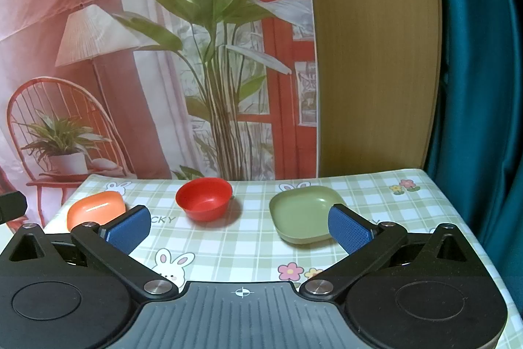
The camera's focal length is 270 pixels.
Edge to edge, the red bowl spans 0.116 m.
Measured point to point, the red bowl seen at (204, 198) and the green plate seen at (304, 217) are 0.226 m apart.
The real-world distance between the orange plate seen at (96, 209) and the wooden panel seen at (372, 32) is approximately 0.765 m.
